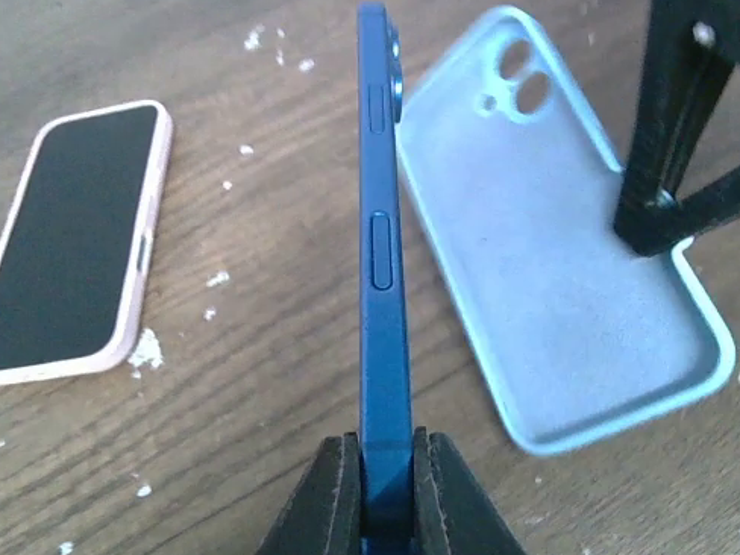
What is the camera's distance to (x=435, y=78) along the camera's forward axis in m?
0.23

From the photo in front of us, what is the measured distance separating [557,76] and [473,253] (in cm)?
7.0

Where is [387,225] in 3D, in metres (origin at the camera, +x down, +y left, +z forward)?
(-0.010, -0.003, 0.108)

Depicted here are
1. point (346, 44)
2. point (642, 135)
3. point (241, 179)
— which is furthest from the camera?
point (346, 44)

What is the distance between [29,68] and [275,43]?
0.17 m

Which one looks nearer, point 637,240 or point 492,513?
point 492,513

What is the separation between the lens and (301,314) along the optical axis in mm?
249

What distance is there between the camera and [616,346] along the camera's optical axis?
18.6cm

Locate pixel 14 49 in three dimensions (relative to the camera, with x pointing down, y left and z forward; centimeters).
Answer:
(-15.2, 23.7, 39.3)

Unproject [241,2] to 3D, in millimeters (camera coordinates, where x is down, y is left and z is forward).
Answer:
(-174, 81, 369)

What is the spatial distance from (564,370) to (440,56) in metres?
0.19

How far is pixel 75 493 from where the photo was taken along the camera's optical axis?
23.0 cm

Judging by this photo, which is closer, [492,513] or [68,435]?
[492,513]

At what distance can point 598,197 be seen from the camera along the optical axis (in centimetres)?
19.5

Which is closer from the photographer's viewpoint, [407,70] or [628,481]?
[628,481]

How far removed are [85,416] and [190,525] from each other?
0.222 feet

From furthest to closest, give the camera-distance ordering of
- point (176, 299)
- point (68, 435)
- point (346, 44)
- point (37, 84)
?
point (37, 84)
point (346, 44)
point (176, 299)
point (68, 435)

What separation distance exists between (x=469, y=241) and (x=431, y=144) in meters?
0.05

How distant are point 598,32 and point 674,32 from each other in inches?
6.71

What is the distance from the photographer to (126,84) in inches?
13.77

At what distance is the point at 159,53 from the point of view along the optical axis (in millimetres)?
358

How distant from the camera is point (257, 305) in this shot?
25.5 cm

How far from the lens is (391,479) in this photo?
0.276 ft
